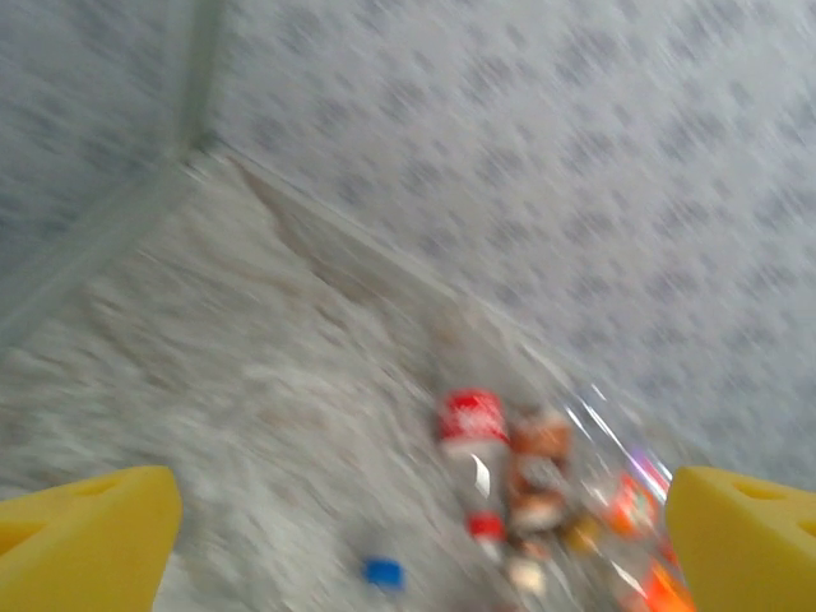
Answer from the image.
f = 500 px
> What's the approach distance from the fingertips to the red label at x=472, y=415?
around 0.311 meters
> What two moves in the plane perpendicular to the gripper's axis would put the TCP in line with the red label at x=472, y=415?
right 0.049 meters, then down 0.221 meters
